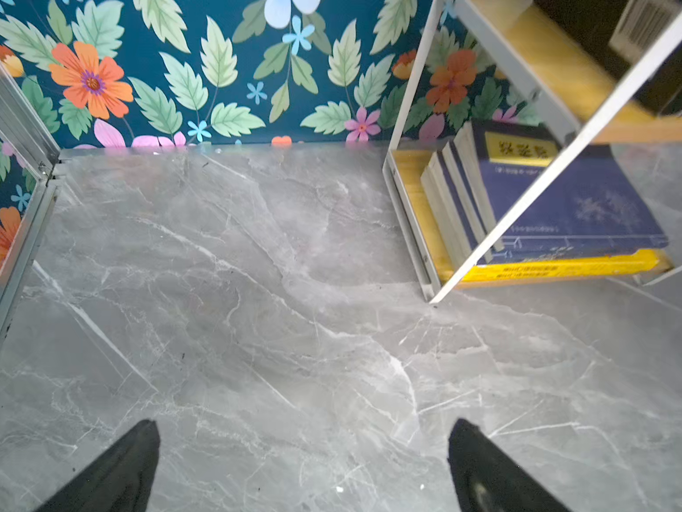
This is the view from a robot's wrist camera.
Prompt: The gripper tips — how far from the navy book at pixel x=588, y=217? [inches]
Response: 13.8 inches.

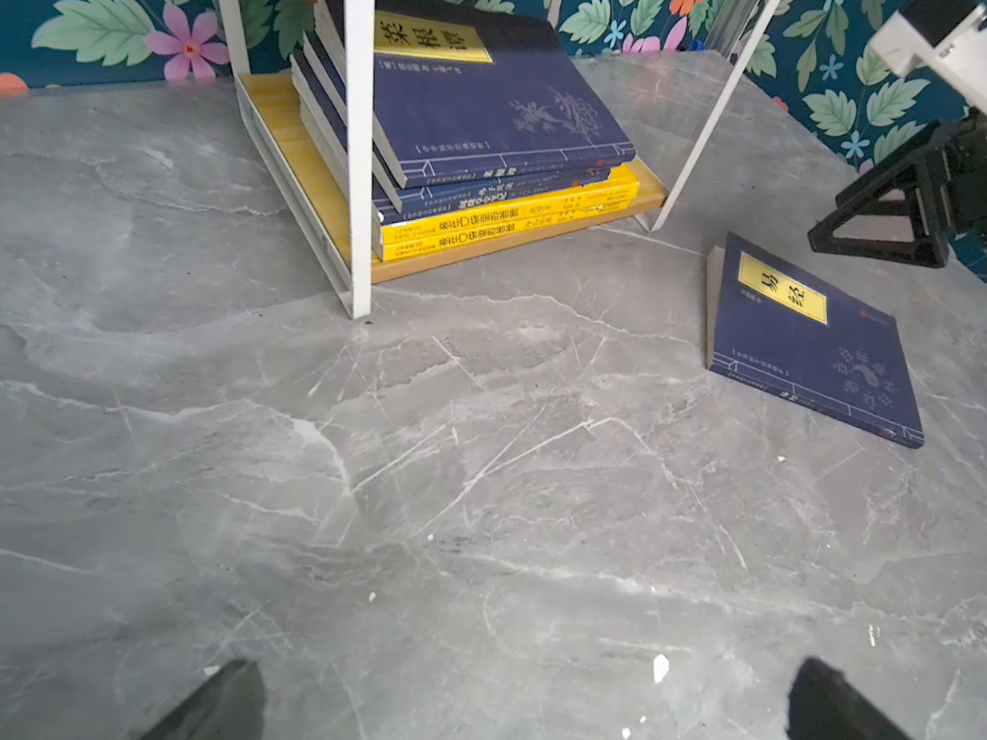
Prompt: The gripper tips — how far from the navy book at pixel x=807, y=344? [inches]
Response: 17.1 inches.

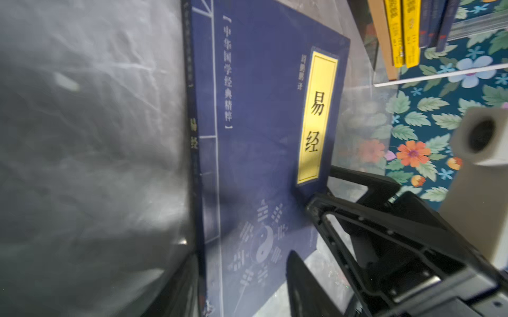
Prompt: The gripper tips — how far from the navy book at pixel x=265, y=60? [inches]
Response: 4.3 inches.

